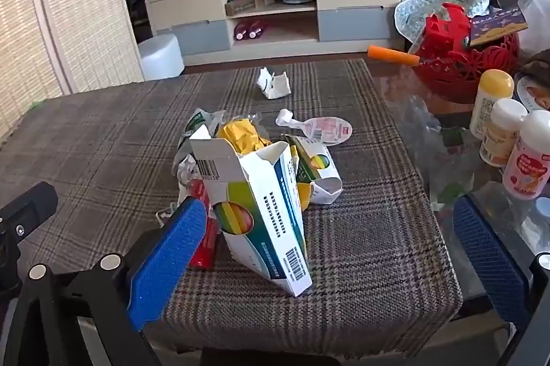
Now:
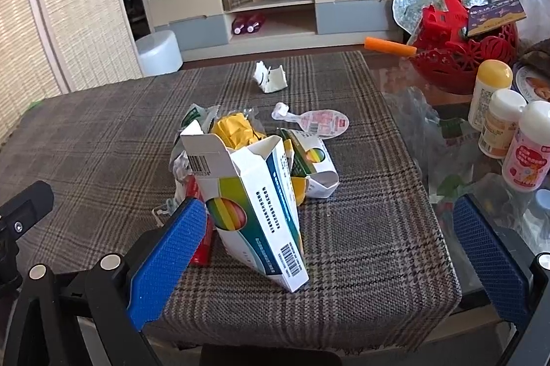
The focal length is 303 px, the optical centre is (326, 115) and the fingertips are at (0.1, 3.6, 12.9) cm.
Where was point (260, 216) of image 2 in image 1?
[266, 221]
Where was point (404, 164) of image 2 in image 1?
[407, 171]
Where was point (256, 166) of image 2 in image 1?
[264, 171]
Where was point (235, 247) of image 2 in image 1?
[240, 250]
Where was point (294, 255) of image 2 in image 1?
[299, 260]
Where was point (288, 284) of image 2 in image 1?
[292, 288]
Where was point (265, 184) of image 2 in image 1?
[273, 189]
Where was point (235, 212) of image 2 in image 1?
[243, 216]
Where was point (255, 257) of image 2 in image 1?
[260, 261]
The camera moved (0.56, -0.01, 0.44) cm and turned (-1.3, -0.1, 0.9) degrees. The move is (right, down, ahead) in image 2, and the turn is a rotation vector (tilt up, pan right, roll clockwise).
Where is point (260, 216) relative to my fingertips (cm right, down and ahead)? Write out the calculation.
Same point in image 1: (266, 221)
Lens distortion: small
Without the rotation = (266, 221) rotated by (1.3, 0.1, -0.9) degrees = (269, 214)
Disparity in x = 269 - 260 = 9 px, too small to triangulate
Depth by eye: about 20.0 cm
Right of the camera: about -4.7 cm
Down from the camera: about 7.1 cm
From the fingertips = (right, down, depth) - fingertips = (-4.7, 7.1, 20.0) - (0.1, 3.6, 12.9) = (-4.8, 3.5, 7.1) cm
Would the fingertips close on that exact spot? no
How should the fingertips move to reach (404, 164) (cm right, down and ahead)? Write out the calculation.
Same point in image 1: (407, 171)
Lens distortion: small
Without the rotation = (407, 171) rotated by (1.3, 0.1, -0.9) degrees = (408, 163)
Disparity in x = 408 - 404 = 4 px, too small to triangulate
Depth by eye: about 36.3 cm
Right of the camera: about 9.6 cm
Down from the camera: about 6.0 cm
From the fingertips = (right, down, depth) - fingertips = (9.6, 6.0, 36.3) - (0.1, 3.6, 12.9) = (9.5, 2.4, 23.4) cm
Would the fingertips close on that exact spot? no
